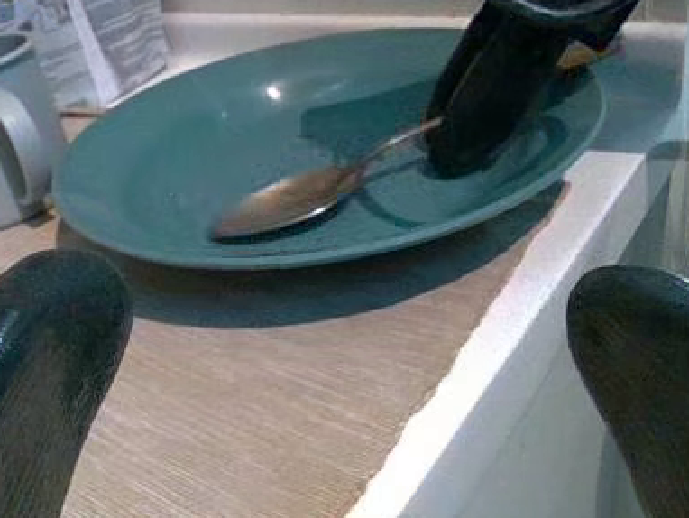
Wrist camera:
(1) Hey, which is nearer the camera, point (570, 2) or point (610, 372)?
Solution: Point (610, 372)
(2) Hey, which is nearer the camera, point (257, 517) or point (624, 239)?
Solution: Point (257, 517)
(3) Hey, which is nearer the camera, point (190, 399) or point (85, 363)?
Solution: Point (85, 363)
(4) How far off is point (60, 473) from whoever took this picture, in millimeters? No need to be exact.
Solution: 81 mm
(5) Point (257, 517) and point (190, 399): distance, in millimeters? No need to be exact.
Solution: 51 mm
